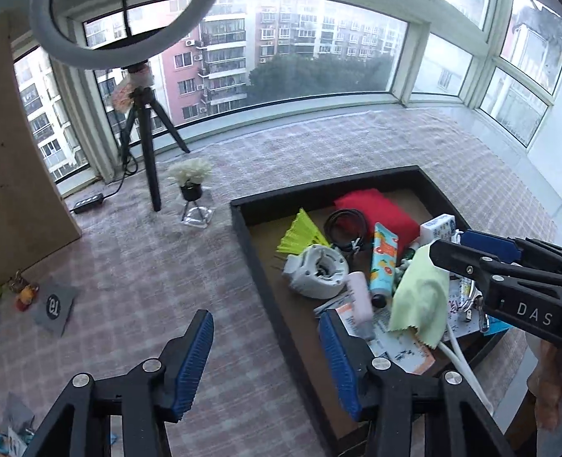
Q1. How much greater is the camera distance to point (389, 71) than to point (100, 306)? No need to be exact. Reply in plain English.
A1. Compared with point (100, 306), point (389, 71) is farther from the lens by 407 mm.

Q2. Would you say point (413, 158) sits under 280 mm away from the camera? Write 1 for yes and 0 for no.
A2. 0

Q3. Compare point (316, 307) with point (314, 187): which one is closer to the camera? Reply in plain English.
A3. In the comparison between point (316, 307) and point (314, 187), the closer to the camera is point (316, 307).

Q4. Please report the distance between the lens and point (109, 144). No need to be exact. Reply in plain English.
A4. The camera sees point (109, 144) at a depth of 373 mm.

Q5. Check whether the distance from the camera to point (439, 67) exceeds 330 mm. Write 1 for yes and 0 for no.
A5. 1

